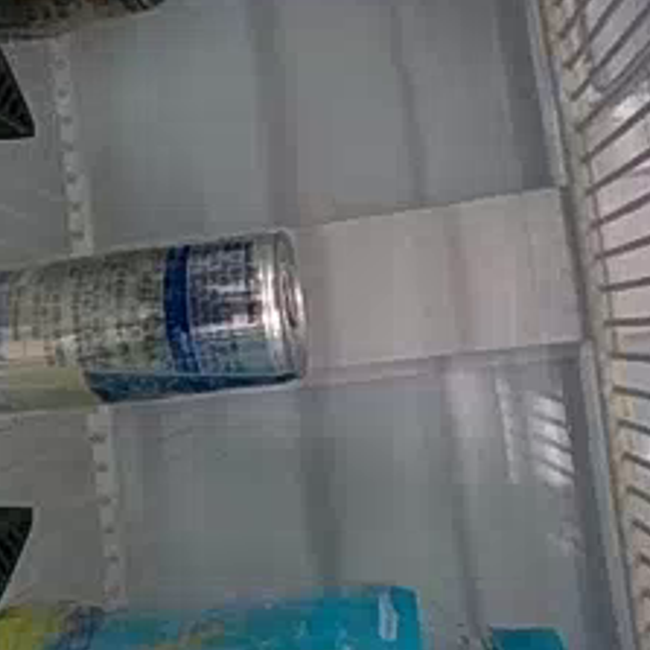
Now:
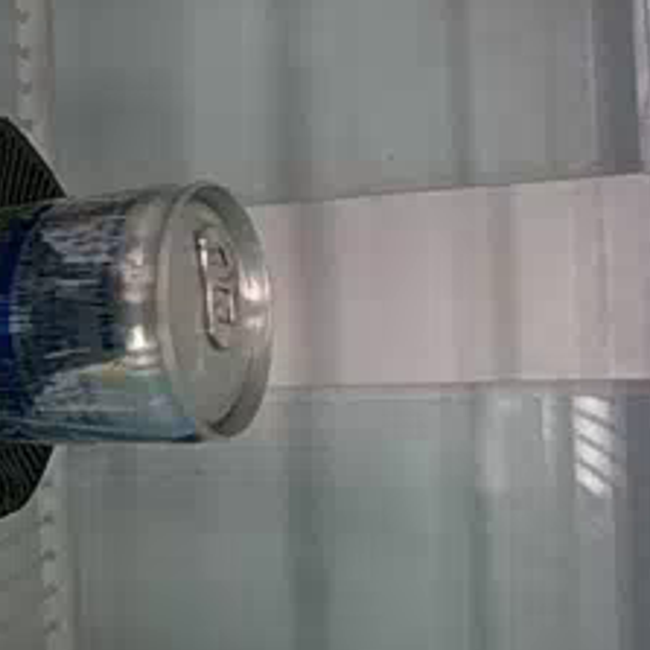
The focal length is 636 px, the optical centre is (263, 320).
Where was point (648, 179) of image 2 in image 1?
[556, 192]
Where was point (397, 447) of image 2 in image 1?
[386, 416]
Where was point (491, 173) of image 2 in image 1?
[439, 196]
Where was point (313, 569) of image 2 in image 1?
[325, 525]
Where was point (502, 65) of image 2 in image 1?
[442, 114]
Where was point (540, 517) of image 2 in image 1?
[503, 461]
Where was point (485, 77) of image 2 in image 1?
[429, 123]
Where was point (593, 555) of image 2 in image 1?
[546, 487]
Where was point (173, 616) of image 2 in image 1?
[210, 580]
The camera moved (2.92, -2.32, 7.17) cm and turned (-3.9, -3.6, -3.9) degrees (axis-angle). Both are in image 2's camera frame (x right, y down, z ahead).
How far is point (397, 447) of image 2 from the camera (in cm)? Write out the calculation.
Match in image 1: (386, 416)
Lens distortion: small
Corrected for the turn = (386, 416) rotated by (3.9, 3.6, 3.9) degrees = (421, 383)
Parallax in y = 383 - 447 = -64 px
Pixels from centre = 383 - 320 = 63 px
Depth = (focal length × move down - pixels from centre × move ahead) / parallax = (636 × (-2.32) - 63 × 7.17) / (-64) = (-1475.52 - 451.71) / (-64) = -1927.23 / (-64) = 30.1 cm
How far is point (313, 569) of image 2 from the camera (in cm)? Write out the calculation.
Match in image 1: (325, 525)
Lens distortion: small
Corrected for the turn = (325, 525) rotated by (3.9, 3.6, 3.9) degrees = (351, 485)
Parallax in y = 485 - 569 = -84 px
Pixels from centre = 485 - 320 = 165 px
Depth = (focal length × move down - pixels from centre × move ahead) / parallax = (636 × (-2.32) - 165 × 7.17) / (-84) = (-1475.52 - 1183.05) / (-84) = -2658.57 / (-84) = 31.6 cm
